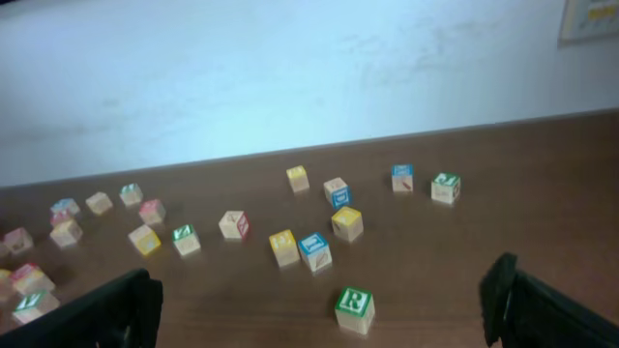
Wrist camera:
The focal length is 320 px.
right shift needed to reach the green-topped cube at pixel 355,303?
a) Yes b) No
Answer: a
Which direction, up or down in its own view, must the hand go to point right at the green-topped cube at pixel 355,303?
a) down b) up
Answer: a
